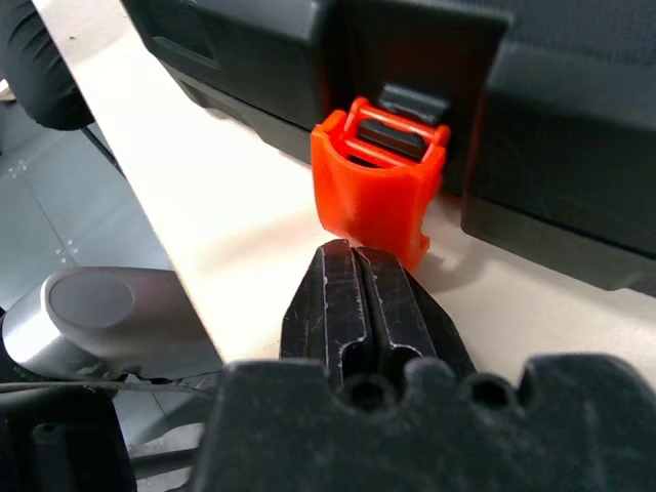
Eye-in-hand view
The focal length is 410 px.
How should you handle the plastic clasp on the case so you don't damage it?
Grip its edge and pull gently.

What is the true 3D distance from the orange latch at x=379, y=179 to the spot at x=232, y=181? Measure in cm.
7.5 cm

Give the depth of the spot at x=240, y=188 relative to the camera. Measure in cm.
14.4 cm

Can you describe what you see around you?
My black gripper jaws are pointing at a bright orange latch on a dark plastic case. The case sits on a pale tabletop, and a grey floor is visible beyond the table's edge. A rounded silver metal part is at the left.

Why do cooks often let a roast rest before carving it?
Resting helps the meat hold on to its juices when it is cut.

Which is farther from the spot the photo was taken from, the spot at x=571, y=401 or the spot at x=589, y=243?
The spot at x=589, y=243

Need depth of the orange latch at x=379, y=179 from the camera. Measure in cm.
8.7 cm

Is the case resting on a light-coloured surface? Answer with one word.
Yes

